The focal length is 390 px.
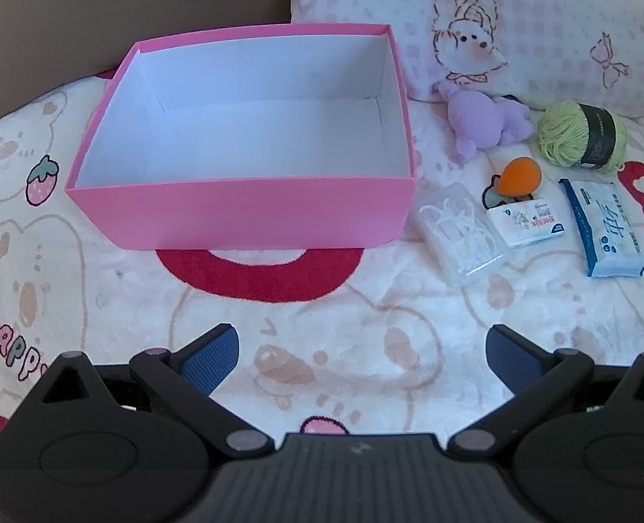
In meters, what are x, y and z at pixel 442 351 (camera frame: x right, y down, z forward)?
(0.101, 0.078, 0.313)

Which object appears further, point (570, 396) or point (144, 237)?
point (144, 237)

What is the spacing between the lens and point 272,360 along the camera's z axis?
31.6 cm

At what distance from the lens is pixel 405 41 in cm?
37.7

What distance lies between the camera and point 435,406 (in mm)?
291

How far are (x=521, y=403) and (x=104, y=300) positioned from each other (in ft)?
1.23

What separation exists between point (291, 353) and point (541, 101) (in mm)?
425

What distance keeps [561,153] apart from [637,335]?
8.64 inches

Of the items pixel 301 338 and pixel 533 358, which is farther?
pixel 301 338

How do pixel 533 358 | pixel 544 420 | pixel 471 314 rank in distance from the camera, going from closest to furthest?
pixel 544 420
pixel 533 358
pixel 471 314

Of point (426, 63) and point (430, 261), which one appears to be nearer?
point (430, 261)

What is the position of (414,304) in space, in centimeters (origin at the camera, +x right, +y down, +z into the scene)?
(8.0, 3.9, 33.4)

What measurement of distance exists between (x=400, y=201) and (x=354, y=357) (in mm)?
133

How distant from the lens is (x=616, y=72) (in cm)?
36.0

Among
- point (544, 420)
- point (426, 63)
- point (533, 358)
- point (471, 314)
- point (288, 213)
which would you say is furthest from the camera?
point (426, 63)

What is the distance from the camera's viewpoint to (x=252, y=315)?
33.3cm

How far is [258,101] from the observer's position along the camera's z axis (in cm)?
43.8

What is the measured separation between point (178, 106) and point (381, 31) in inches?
10.26

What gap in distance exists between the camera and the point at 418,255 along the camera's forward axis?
0.35 metres

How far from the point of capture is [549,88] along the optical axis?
15.67 inches

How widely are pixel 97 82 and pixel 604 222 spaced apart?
70.4 cm

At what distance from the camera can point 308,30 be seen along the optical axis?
34.9cm

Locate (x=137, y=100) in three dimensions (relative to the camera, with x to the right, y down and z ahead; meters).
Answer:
(-0.214, -0.178, 0.380)
